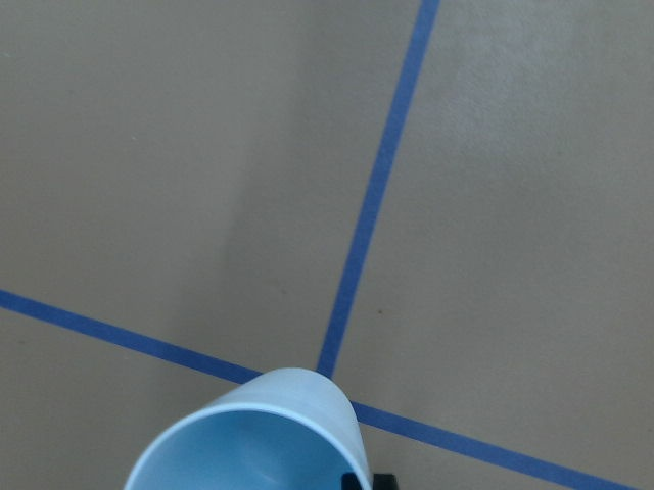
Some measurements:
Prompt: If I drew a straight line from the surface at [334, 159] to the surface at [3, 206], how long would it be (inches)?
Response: 7.6in

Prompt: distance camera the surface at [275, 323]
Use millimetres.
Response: 259mm

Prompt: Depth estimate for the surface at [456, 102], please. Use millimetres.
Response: 253mm

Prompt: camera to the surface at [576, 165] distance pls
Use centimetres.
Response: 24.9cm

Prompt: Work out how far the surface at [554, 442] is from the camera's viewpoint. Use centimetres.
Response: 24.8cm

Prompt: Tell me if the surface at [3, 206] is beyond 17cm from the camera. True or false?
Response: true

